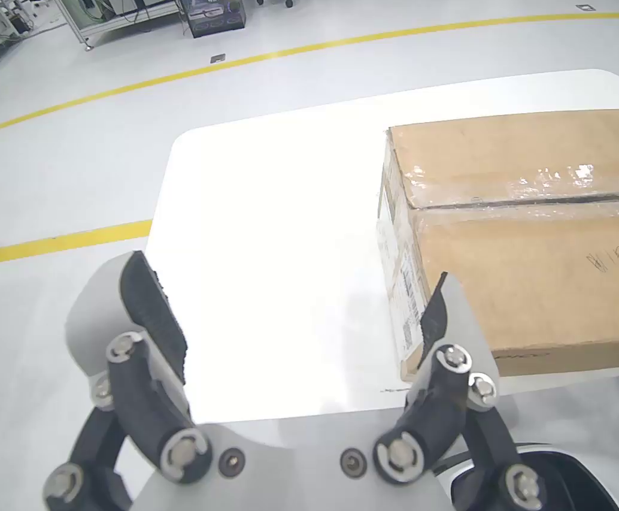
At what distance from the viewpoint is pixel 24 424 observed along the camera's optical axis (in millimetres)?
849

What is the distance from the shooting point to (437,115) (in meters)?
0.555

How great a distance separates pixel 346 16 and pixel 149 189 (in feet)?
7.375

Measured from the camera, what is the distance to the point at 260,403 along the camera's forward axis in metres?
0.318

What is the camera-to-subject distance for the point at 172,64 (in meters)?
2.230

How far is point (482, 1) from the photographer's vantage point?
2372mm

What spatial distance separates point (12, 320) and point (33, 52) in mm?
3664

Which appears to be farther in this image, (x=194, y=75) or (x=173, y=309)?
(x=194, y=75)

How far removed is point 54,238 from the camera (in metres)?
1.303

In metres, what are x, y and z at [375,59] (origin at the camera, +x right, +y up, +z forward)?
(0.454, 1.347, 1.965)

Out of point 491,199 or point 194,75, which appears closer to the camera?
point 491,199

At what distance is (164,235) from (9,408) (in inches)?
43.02

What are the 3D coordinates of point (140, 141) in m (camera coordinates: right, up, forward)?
(-1.026, 0.695, 1.675)

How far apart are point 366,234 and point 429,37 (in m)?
2.416

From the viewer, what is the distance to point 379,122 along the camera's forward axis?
21.34 inches

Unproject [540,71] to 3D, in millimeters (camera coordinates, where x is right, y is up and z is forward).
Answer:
(1461, 1160, 1764)

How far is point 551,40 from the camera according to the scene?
77.32 inches

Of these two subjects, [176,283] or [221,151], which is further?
[221,151]

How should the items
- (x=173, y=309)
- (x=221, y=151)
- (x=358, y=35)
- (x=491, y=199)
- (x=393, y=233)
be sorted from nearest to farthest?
(x=491, y=199) < (x=393, y=233) < (x=173, y=309) < (x=221, y=151) < (x=358, y=35)

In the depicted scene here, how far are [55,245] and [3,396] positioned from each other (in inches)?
26.87

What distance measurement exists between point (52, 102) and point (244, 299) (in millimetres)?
2958

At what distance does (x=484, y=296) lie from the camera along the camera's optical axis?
20.1 cm

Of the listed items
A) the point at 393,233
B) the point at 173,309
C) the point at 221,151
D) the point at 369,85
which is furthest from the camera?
the point at 369,85
